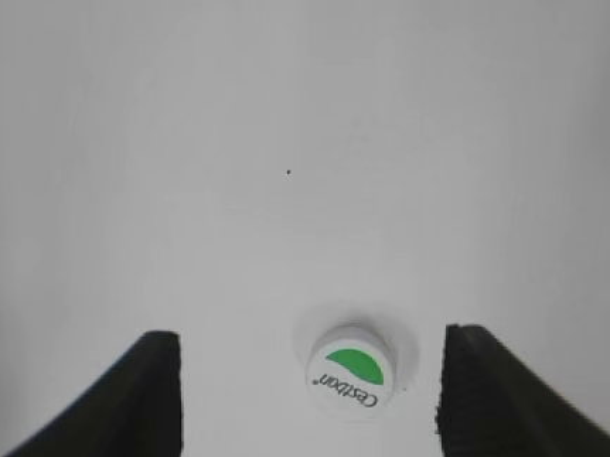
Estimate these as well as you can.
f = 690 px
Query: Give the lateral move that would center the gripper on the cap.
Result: Right 0.015 meters.
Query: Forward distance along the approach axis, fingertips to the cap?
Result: 0.097 meters.
